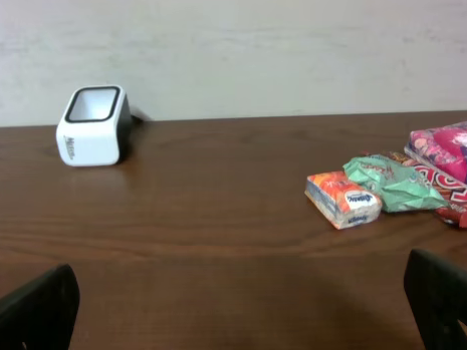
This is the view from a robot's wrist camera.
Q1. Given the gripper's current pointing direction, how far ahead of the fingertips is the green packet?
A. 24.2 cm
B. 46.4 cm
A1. A

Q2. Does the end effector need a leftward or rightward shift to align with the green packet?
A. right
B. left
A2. A

